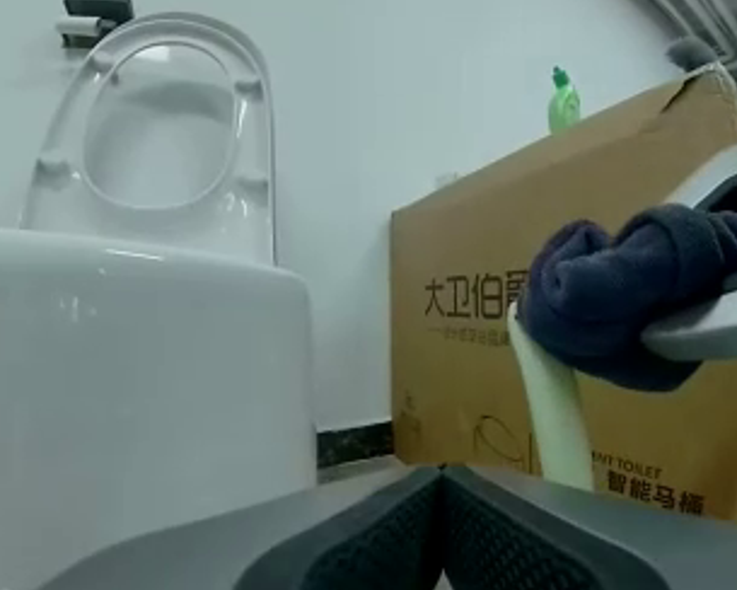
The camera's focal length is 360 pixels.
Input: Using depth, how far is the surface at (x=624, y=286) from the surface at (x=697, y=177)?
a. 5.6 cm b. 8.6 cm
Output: b
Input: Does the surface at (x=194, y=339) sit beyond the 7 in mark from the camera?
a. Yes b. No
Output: b
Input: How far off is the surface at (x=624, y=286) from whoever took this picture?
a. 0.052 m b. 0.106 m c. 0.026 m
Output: b
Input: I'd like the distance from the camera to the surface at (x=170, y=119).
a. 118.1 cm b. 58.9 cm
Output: b
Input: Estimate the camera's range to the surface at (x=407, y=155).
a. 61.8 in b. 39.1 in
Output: b
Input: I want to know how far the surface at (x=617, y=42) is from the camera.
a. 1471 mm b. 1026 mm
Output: a
